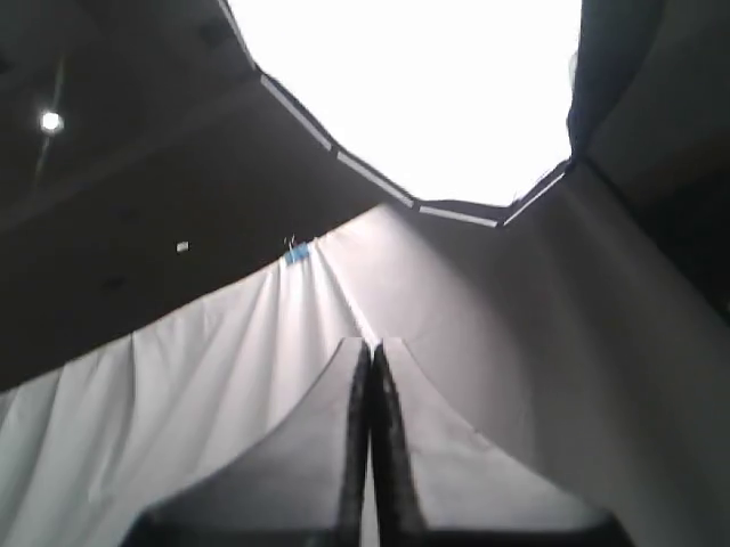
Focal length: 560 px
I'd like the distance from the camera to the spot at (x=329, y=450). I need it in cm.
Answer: Around 7.2 centimeters.
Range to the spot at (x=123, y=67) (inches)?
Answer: Around 67.4 inches.
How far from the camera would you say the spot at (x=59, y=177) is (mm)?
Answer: Around 1956 millimeters.
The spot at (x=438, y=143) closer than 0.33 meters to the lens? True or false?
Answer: False.
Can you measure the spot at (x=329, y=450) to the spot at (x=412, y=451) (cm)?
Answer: Around 1.1 centimeters.
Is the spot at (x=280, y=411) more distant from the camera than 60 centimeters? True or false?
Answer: True.
